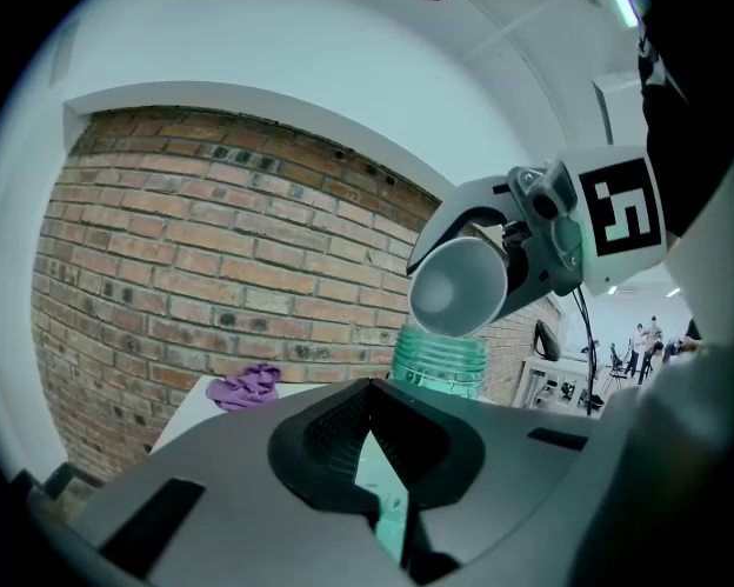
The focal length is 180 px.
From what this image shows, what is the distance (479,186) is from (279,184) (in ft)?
1.570

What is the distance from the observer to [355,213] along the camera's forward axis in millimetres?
503

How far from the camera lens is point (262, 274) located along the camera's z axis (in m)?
0.395

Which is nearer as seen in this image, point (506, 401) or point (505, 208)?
point (505, 208)

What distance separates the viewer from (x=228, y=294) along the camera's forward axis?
359 millimetres

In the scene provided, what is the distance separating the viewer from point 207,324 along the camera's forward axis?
335mm

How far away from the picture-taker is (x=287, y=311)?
0.422 meters

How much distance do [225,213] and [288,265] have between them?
0.209 meters

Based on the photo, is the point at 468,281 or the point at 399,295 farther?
the point at 399,295

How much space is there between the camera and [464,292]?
129 millimetres

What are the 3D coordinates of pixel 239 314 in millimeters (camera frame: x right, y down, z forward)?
(-303, 50, 370)

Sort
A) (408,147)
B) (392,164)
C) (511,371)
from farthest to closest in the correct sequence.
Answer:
1. (511,371)
2. (392,164)
3. (408,147)

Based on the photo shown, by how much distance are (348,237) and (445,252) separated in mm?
414

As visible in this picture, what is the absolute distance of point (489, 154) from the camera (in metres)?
0.643

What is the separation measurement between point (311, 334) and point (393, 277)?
0.305 metres

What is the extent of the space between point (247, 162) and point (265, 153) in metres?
0.056

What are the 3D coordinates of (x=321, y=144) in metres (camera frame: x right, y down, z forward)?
(-0.140, -0.459, 0.445)

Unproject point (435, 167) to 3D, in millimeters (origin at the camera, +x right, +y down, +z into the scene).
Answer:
(209, -386, 459)

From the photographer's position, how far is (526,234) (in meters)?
0.106

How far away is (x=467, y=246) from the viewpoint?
0.115 m

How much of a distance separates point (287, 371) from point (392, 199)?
61.6cm

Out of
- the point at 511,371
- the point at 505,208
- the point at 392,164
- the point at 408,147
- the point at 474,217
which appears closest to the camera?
the point at 505,208

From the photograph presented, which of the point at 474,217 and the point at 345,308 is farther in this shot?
the point at 345,308
